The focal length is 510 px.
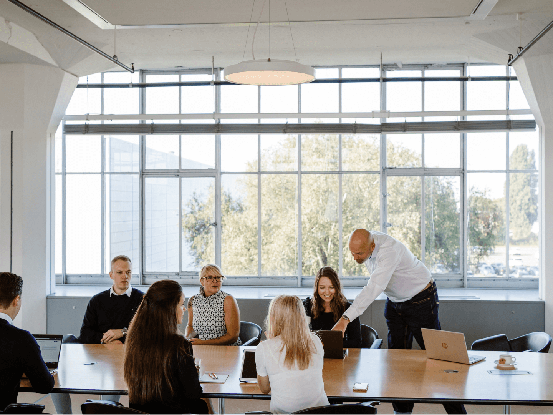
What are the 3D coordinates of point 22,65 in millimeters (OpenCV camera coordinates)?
(-3366, -1882, 6684)

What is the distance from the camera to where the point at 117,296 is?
5196 mm

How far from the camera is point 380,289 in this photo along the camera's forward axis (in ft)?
17.0

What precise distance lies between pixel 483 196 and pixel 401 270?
3416 mm

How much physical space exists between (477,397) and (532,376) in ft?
2.24

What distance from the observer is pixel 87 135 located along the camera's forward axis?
7807 mm

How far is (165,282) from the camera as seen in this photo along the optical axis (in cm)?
332

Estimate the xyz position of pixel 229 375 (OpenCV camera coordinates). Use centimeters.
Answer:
(-34, 123, 370)

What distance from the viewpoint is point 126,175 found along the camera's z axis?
8489 mm

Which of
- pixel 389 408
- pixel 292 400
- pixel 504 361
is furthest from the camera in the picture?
pixel 389 408

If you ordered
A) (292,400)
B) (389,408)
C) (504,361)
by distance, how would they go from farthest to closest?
(389,408) → (504,361) → (292,400)

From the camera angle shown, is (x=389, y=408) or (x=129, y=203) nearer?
(x=389, y=408)

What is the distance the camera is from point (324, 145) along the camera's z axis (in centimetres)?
827

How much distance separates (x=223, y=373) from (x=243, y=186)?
492cm

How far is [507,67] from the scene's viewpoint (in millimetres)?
7942

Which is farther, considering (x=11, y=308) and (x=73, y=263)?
(x=73, y=263)

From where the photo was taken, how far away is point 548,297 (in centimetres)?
661

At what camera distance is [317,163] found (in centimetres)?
828

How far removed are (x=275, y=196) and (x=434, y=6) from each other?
4172 millimetres

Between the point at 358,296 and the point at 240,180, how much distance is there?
4050mm

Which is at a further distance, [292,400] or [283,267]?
[283,267]

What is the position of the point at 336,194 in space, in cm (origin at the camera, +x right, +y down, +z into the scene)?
(97, -21, 825)

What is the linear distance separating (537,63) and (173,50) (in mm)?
4878
